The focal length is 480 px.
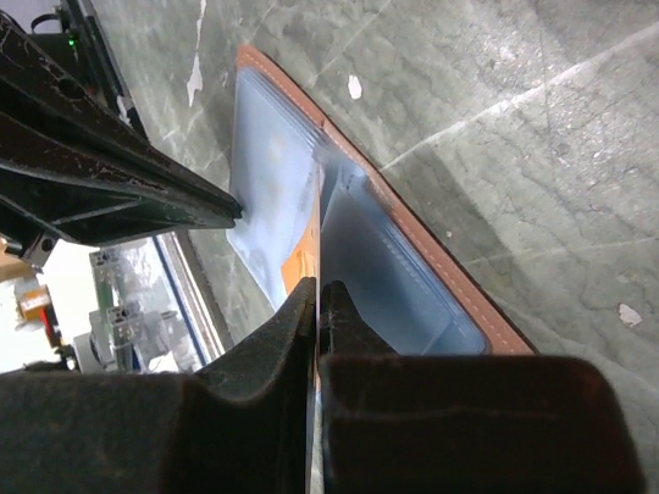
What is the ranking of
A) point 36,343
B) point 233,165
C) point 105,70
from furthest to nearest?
point 36,343
point 105,70
point 233,165

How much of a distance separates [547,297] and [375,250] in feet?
0.183

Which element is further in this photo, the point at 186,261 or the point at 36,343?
the point at 36,343

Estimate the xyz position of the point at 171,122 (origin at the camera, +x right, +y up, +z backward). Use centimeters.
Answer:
(-10.7, 8.4, -32.4)

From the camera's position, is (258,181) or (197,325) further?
(197,325)

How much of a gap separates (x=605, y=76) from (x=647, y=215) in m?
0.027

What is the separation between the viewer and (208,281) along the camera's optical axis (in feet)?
1.163

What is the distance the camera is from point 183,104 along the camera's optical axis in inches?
11.55

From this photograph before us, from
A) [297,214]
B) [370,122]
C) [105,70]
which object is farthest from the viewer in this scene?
[105,70]

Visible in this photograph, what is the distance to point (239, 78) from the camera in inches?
7.39

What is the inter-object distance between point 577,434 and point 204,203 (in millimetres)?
190

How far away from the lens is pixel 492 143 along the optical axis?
11.0 centimetres

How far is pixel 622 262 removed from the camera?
0.300 ft

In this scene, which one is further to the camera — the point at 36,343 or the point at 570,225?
the point at 36,343

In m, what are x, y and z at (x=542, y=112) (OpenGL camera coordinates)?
(0.044, 0.028, -0.097)

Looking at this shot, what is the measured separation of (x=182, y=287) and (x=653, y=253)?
384 mm

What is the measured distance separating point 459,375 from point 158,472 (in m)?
0.021

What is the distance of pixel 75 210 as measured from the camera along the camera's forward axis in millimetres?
211

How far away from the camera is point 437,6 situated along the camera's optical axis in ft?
0.370

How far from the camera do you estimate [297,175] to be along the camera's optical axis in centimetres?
16.9

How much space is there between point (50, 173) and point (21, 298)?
3099 mm

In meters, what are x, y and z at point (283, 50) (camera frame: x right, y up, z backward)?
(-0.017, 0.074, -0.177)

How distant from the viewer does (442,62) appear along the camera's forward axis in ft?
0.381
